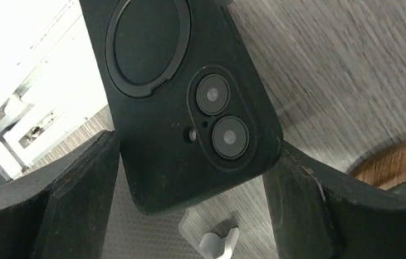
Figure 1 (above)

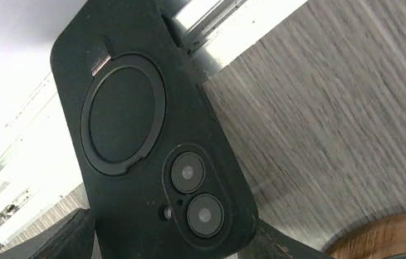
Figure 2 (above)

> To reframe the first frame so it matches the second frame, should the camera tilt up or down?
Up.
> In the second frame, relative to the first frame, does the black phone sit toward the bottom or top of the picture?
Bottom.
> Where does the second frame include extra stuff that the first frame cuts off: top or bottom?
Top.
